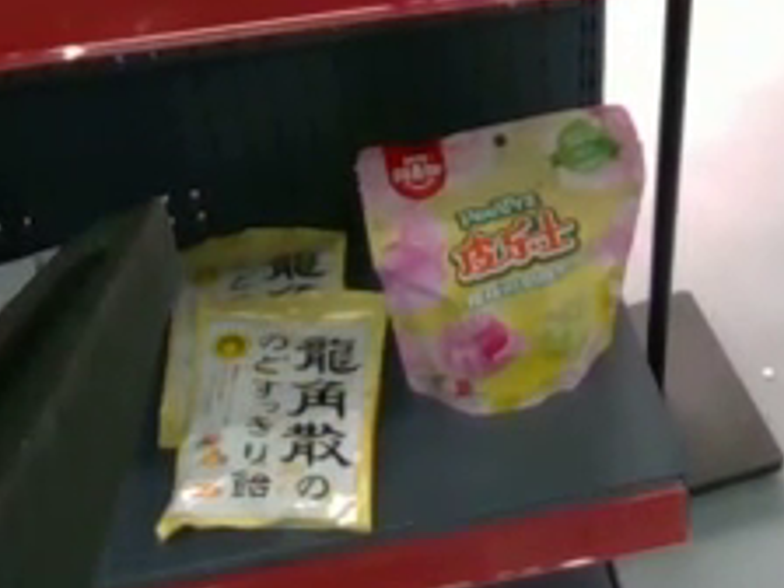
6 centimetres: is the snack bags at 509,264 wider than that? Yes or no?
Answer:
yes
